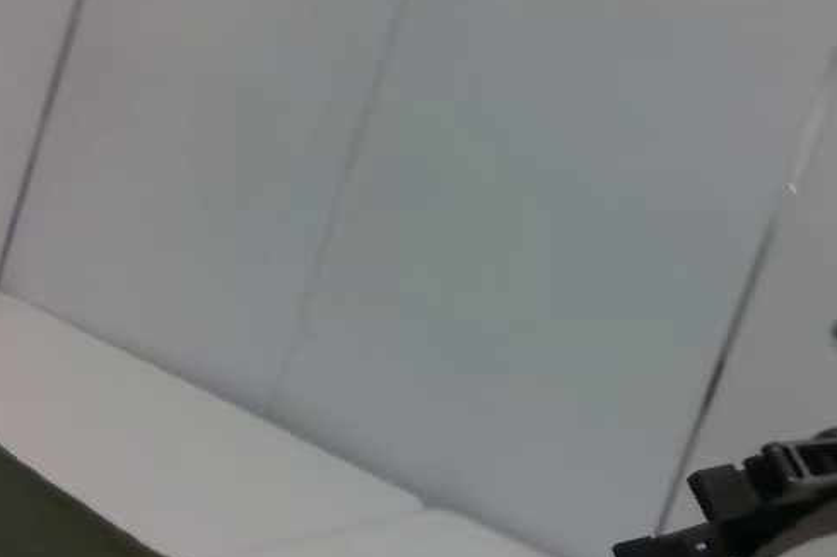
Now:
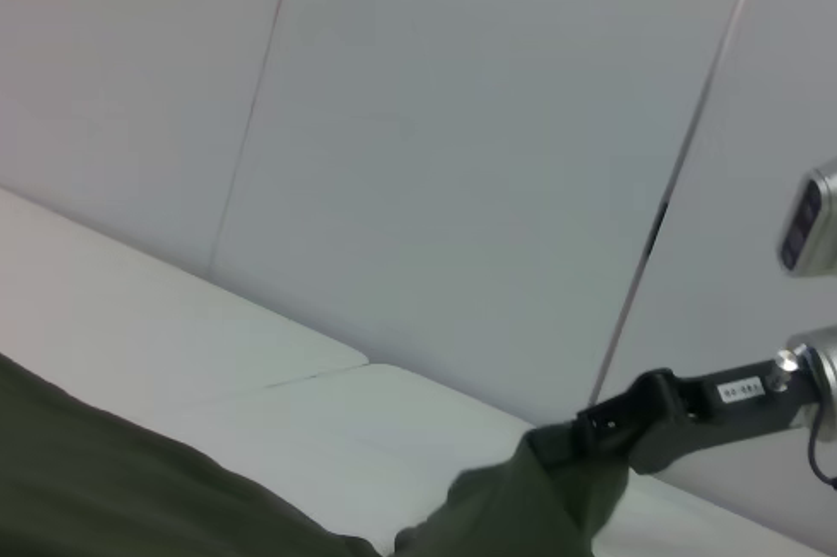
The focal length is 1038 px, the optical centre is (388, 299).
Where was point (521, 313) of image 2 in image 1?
[577, 465]
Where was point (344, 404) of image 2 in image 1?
[401, 554]
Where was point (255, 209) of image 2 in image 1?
[317, 353]
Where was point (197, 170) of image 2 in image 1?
[263, 314]
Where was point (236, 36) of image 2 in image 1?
[305, 191]
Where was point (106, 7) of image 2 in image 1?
[185, 162]
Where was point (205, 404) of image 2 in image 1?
[269, 553]
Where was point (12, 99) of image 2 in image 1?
[93, 244]
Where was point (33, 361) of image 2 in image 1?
[107, 507]
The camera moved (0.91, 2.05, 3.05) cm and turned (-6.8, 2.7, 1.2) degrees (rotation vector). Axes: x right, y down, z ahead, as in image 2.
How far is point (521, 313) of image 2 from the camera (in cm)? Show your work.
Same point in image 1: (577, 465)
Lens distortion: small
Corrected for the turn = (577, 465) rotated by (6.8, -2.7, -1.2) degrees = (527, 336)
Shift in y = 336 - 313 = 23 px
Pixels from centre = 336 - 299 = 37 px
Depth = (focal length * move down - pixels from centre * move ahead) / shift = (1038 * 2.05 - 37 * 3.05) / 23 = (2127.9 - 112.85) / 23 = 2015.05 / 23 = 87.6 cm
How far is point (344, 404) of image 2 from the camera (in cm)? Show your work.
Same point in image 1: (401, 554)
Lens distortion: small
Corrected for the turn = (401, 554) rotated by (6.8, -2.7, -1.2) degrees = (356, 427)
Shift in y = 427 - 404 = 23 px
Pixels from centre = 427 - 299 = 128 px
Depth = (focal length * move down - pixels from centre * move ahead) / shift = (1038 * 2.05 - 128 * 3.05) / 23 = (2127.9 - 390.4) / 23 = 1737.5 / 23 = 75.5 cm
